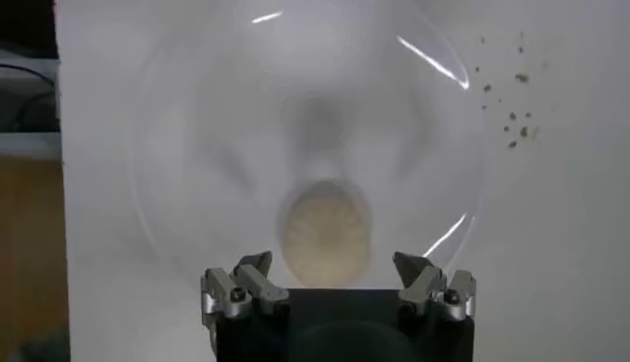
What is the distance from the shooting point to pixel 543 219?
13.15 inches

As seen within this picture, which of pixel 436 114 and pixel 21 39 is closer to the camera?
pixel 436 114

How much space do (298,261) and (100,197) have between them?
0.184 m

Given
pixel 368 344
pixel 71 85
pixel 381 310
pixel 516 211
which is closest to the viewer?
pixel 368 344

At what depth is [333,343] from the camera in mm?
125

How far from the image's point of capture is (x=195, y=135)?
29.0 cm

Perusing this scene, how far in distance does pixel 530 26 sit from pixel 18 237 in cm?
124.0

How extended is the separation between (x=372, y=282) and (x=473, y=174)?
0.147 metres

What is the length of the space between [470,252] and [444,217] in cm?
4.5

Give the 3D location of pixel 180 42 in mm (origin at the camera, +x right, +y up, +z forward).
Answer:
(-124, 125, 288)

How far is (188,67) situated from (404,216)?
24.2 cm

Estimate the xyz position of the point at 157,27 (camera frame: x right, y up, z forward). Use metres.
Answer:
(-0.145, 0.140, 0.288)

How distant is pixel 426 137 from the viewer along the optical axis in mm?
316

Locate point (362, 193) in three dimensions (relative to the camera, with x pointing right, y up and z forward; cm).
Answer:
(4.2, -1.0, 30.9)

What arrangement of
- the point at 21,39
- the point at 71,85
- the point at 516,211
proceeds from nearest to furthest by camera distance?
1. the point at 71,85
2. the point at 516,211
3. the point at 21,39

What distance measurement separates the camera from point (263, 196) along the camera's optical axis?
0.298 meters

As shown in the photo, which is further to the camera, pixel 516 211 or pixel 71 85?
pixel 516 211

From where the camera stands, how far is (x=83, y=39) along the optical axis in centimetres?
28.1

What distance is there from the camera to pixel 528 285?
1.091ft

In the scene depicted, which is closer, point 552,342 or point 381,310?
point 381,310

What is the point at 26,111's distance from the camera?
754 mm

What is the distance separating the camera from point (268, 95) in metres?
0.297

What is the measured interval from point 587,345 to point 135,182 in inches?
19.11
